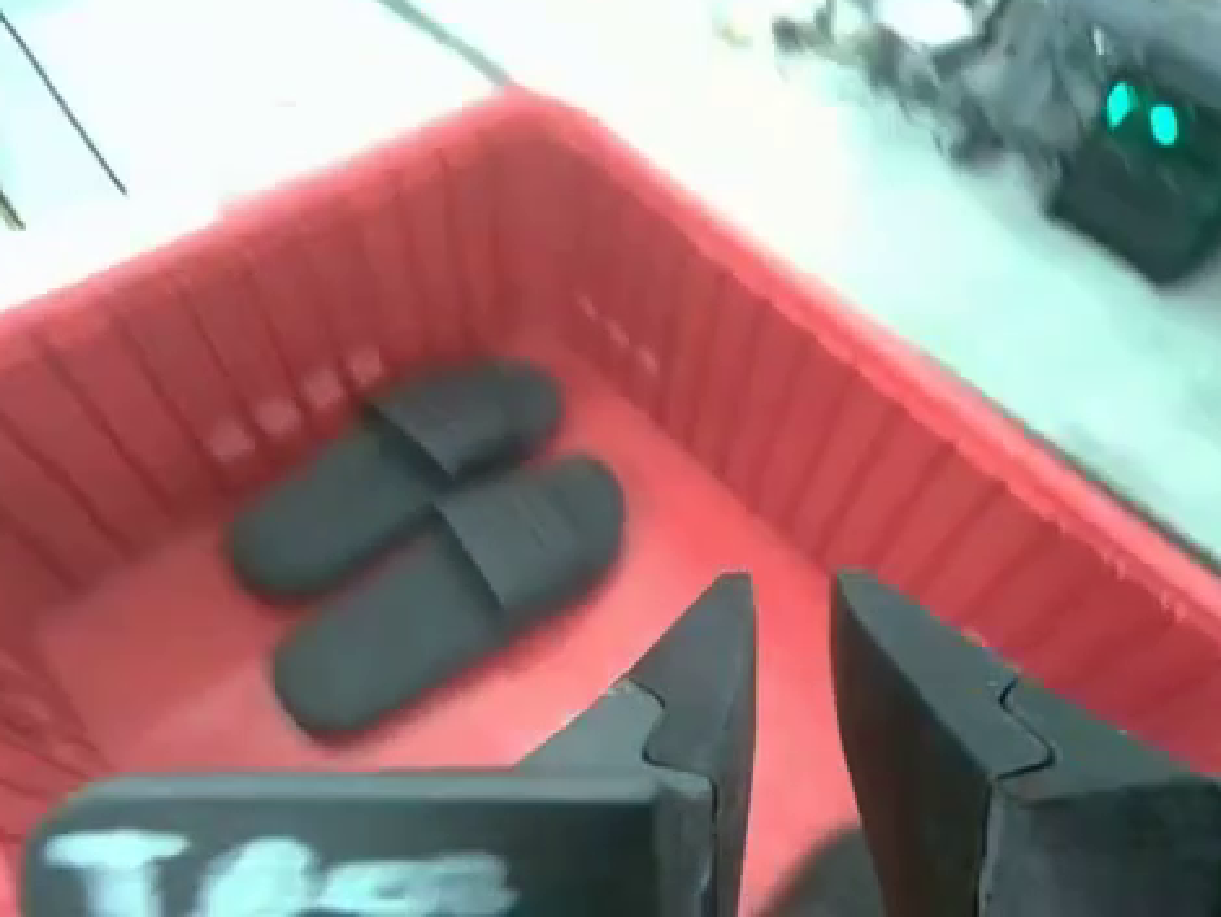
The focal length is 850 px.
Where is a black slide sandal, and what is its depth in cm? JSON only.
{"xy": [466, 419], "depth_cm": 56.6}
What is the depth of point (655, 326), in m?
0.566
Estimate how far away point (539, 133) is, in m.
0.527
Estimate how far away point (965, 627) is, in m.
0.510
